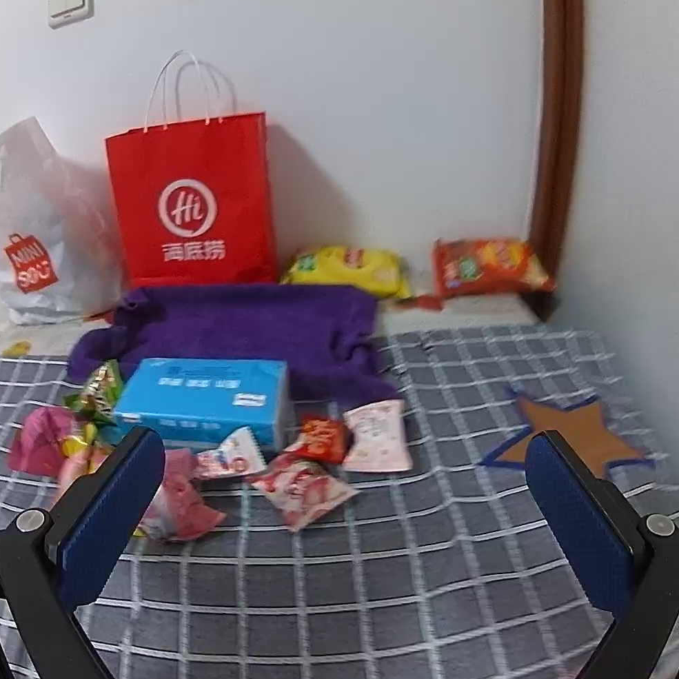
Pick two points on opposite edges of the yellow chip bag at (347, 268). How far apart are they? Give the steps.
Actual span ≈ 17.0 cm
Edges: (293, 260), (404, 277)
Apparent span = √((404 − 293)² + (277 − 260)²) = 112 px
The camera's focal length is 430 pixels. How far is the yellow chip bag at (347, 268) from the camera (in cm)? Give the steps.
Depth = focal length × actual span ÷ apparent span = 430 × 17.0 ÷ 112 = 65.3 cm
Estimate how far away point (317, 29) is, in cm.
52.9
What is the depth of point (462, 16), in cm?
52.7
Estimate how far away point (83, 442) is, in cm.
31.3
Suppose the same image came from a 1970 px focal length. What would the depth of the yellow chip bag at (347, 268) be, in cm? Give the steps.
Depth = focal length × actual span ÷ apparent span = 1970 × 17.0 ÷ 112 = 299.0 cm
